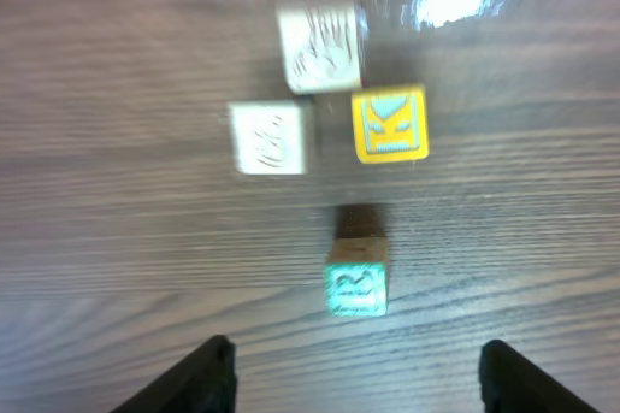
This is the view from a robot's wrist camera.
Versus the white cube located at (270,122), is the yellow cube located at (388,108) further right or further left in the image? right
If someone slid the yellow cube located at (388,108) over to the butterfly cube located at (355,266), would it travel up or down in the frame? down
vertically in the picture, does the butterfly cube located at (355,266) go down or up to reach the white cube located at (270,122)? up
